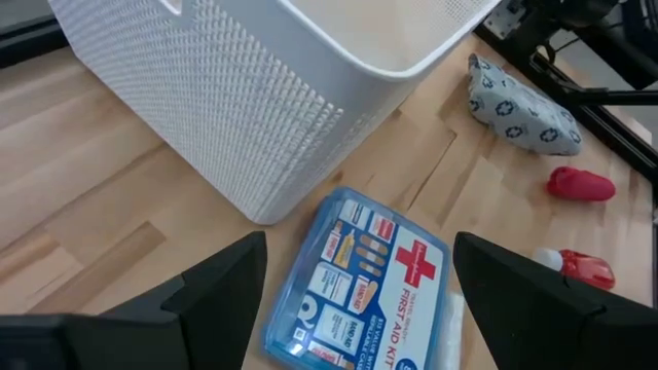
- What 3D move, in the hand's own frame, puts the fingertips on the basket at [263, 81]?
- Left by 4.6 centimeters, then up by 4.9 centimeters, then forward by 8.3 centimeters.
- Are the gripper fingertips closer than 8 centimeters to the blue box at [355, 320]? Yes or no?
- No.
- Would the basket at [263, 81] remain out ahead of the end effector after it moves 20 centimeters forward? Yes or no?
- No.
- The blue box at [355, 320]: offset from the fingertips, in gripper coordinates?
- Right by 0.8 centimeters, then down by 13.3 centimeters, then forward by 11.7 centimeters.
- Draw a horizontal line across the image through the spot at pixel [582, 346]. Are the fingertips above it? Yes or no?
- Yes.
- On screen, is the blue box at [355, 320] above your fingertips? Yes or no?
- No.
